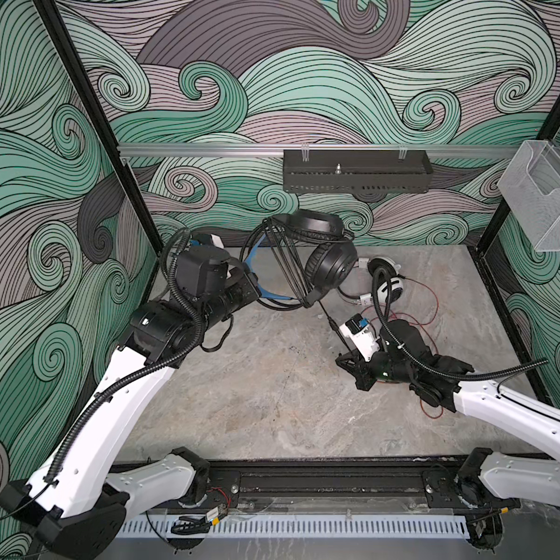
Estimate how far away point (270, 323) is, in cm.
104.2
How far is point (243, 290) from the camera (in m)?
0.581
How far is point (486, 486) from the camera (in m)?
0.625
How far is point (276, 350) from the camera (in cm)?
97.9
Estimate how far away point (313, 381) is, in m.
0.921
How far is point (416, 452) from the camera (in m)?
0.805
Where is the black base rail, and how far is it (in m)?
(445, 477), 0.762 m
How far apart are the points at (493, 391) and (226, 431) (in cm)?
61.0
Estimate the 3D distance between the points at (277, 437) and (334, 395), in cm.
17.7
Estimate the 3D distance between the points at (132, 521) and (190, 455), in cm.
21.2
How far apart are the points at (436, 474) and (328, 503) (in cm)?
25.0
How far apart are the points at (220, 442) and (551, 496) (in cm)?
65.4
